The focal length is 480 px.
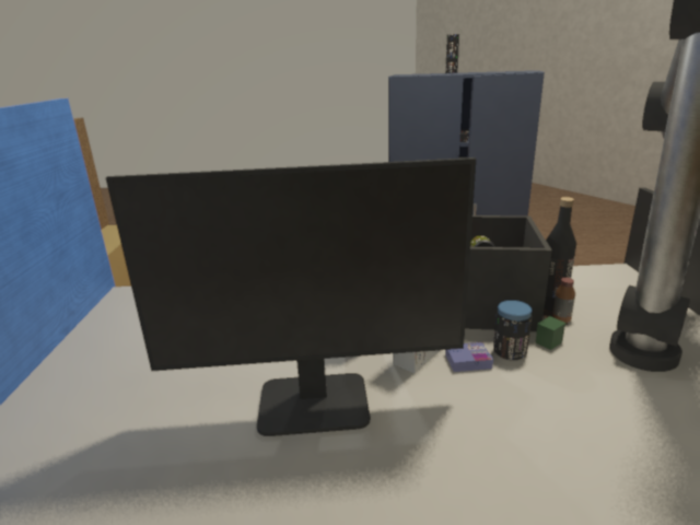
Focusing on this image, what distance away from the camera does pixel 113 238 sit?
7.819 ft

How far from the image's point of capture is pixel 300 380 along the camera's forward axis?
97.1 cm

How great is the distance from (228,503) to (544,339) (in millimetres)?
779

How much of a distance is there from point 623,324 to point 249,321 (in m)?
0.806

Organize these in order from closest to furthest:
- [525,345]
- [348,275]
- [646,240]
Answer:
[348,275] → [646,240] → [525,345]

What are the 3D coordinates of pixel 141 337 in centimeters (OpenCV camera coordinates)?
(-54.2, 19.5, 125.6)

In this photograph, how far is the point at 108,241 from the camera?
235.6 cm

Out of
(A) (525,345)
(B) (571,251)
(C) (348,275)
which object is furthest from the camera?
(B) (571,251)

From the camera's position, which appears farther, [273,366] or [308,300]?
[273,366]

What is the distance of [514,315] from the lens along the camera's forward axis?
1.057m

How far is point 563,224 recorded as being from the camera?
122.7cm

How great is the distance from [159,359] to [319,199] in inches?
17.18

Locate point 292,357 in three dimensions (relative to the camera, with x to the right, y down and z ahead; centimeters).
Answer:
(-11.1, 18.4, 93.7)

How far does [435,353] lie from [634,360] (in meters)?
0.428

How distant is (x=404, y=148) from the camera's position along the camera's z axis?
7.708 ft

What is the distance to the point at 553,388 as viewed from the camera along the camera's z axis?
1007 mm

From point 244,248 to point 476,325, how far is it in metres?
0.660

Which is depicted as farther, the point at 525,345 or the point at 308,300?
the point at 525,345

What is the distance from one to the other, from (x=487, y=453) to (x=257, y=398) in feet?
1.532

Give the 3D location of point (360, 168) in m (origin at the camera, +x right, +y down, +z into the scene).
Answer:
(0.017, -0.156, 0.804)

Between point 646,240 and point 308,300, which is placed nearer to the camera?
point 308,300

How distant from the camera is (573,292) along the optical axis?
3.996 ft

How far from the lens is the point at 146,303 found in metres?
0.869
